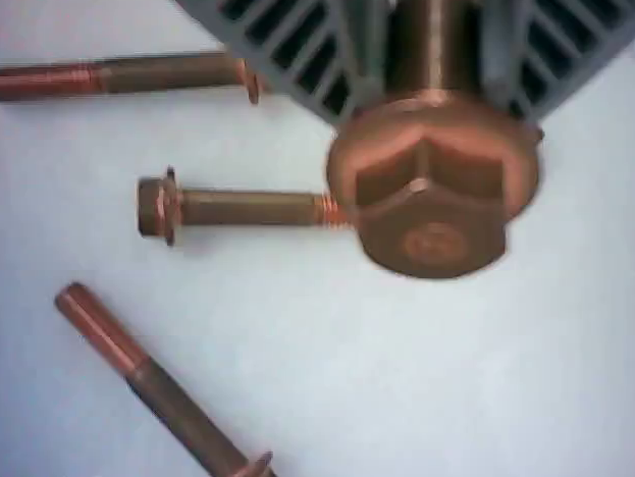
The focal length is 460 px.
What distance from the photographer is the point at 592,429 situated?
0.270 meters

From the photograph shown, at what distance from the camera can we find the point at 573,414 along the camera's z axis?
27.1 cm

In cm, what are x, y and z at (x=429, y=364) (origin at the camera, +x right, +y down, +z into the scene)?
(6.6, 7.4, 27.7)

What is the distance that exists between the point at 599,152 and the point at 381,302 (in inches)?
5.62

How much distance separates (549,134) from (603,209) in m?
0.051

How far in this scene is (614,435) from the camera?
0.882 ft

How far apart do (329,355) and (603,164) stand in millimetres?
185

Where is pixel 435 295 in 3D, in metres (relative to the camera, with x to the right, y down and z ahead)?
(0.068, 0.033, 0.271)

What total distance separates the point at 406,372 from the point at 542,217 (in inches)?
4.61

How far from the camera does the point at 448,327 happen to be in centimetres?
27.3

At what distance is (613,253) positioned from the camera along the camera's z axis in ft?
0.856

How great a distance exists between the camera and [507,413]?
0.901ft

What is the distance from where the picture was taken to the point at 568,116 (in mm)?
253

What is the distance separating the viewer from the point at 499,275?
26.8 centimetres

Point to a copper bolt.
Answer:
(433, 188)
